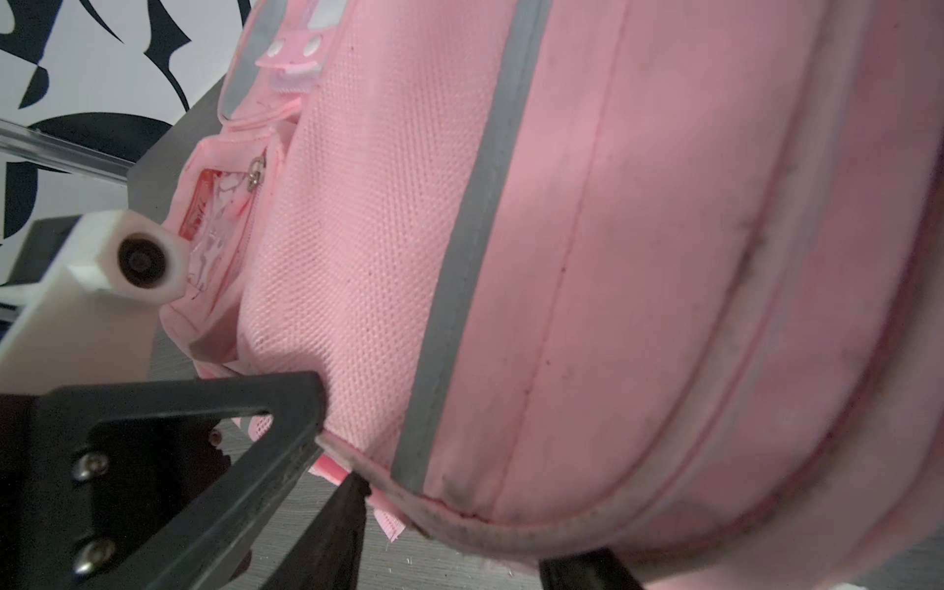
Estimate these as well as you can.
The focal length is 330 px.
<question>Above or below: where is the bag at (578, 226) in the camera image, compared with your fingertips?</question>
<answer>Above.</answer>
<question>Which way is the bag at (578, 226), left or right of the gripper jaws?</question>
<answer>Right.</answer>
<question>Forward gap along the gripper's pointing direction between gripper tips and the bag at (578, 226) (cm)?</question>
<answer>Around 0.7 cm.</answer>
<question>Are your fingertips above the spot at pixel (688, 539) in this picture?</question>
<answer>Yes.</answer>
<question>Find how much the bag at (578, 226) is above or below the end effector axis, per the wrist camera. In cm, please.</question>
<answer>Up 6.8 cm.</answer>
